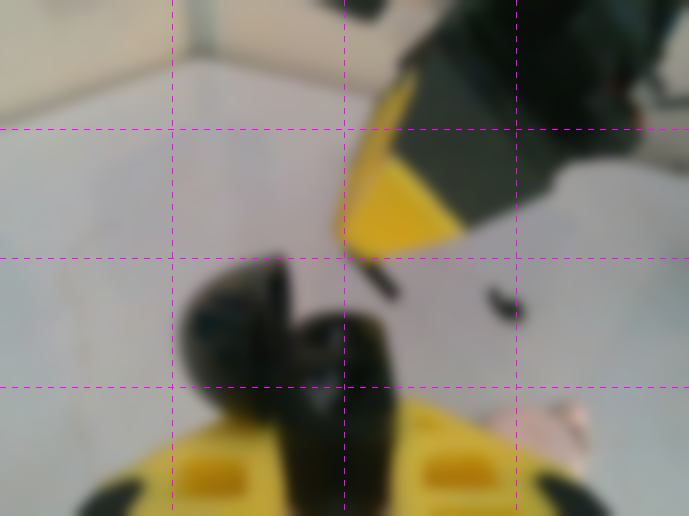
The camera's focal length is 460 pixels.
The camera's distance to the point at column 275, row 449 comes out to 6.8 cm.
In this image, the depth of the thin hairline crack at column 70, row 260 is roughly 33.2 cm.
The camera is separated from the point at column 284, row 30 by 70.9 cm.
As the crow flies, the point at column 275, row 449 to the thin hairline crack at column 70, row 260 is 32.7 cm.
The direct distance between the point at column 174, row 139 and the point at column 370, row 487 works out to 49.5 cm.
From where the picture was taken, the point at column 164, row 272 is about 33.3 cm away.
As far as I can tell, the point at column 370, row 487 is 7.1 cm from the camera.
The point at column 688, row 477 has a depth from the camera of 25.0 cm.
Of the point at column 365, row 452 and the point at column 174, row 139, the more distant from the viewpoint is the point at column 174, row 139.
